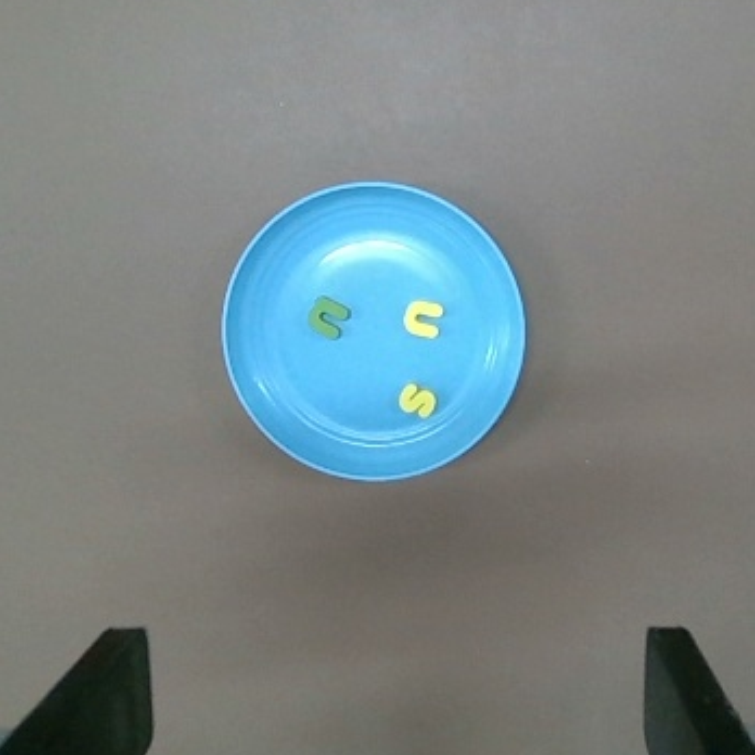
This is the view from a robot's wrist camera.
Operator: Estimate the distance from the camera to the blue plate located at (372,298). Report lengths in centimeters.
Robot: 56.5
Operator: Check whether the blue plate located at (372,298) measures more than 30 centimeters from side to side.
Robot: no
